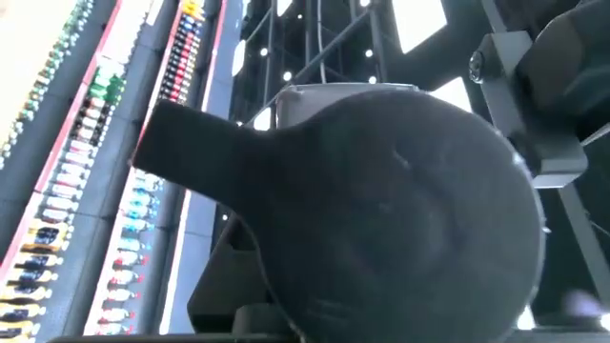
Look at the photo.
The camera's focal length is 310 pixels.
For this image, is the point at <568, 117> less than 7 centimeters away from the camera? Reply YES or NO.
NO
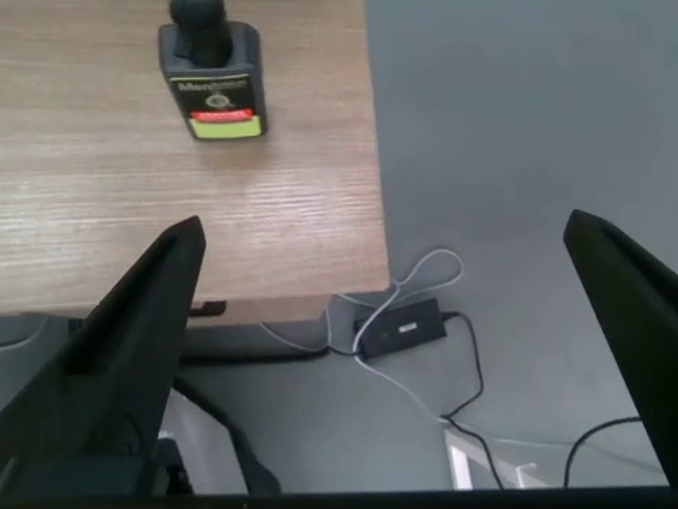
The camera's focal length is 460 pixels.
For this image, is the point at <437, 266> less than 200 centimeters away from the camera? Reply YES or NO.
YES
